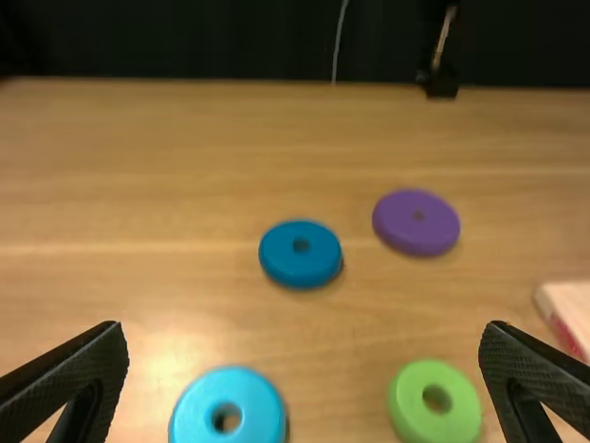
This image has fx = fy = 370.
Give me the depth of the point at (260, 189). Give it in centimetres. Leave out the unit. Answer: 38.1
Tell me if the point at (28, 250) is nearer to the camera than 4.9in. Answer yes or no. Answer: no
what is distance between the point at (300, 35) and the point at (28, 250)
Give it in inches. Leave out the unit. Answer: 17.7
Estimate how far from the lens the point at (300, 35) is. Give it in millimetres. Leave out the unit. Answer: 550
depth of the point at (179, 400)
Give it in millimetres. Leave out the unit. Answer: 206
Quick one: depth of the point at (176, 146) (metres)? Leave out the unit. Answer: 0.435
